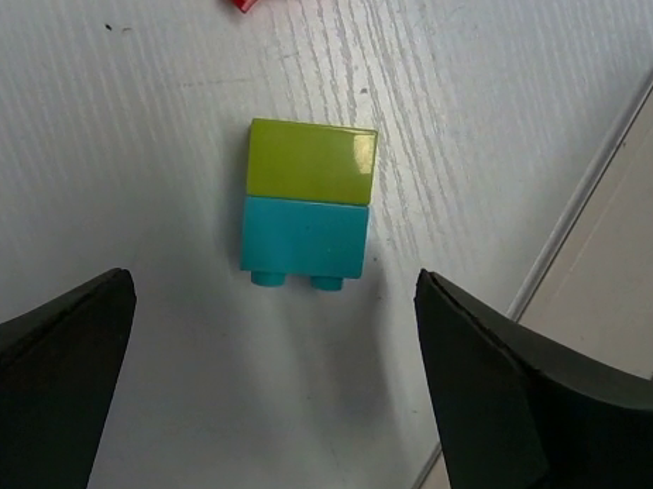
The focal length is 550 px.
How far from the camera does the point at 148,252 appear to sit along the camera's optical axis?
0.545 feet

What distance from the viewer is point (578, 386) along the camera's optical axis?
7.8cm

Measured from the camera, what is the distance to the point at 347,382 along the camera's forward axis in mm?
182

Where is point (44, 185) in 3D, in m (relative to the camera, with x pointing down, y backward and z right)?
(-0.018, -0.158, -0.084)

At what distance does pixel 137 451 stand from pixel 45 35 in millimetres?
131

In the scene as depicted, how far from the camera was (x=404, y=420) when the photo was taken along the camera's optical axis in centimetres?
18.7

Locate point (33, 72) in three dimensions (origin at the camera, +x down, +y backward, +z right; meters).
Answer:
(-0.050, -0.153, -0.085)

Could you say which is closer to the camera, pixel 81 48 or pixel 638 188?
pixel 81 48

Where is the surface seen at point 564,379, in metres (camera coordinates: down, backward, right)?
(0.019, -0.081, 0.034)

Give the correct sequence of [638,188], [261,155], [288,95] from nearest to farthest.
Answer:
[261,155] < [288,95] < [638,188]

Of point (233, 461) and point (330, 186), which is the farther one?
point (233, 461)

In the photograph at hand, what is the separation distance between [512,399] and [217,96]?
0.117m

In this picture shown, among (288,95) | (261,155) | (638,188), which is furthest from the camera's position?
(638,188)

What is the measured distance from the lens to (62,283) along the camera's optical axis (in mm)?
164

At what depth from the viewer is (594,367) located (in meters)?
0.089

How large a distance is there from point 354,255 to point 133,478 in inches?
4.20

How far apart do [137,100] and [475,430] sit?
125 mm

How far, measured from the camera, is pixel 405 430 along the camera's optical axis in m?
0.188

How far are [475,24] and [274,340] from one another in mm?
116

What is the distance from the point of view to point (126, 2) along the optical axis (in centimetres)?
15.3

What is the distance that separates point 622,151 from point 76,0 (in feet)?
0.570

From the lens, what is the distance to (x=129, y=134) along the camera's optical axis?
0.523ft

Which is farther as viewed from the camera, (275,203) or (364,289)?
(364,289)
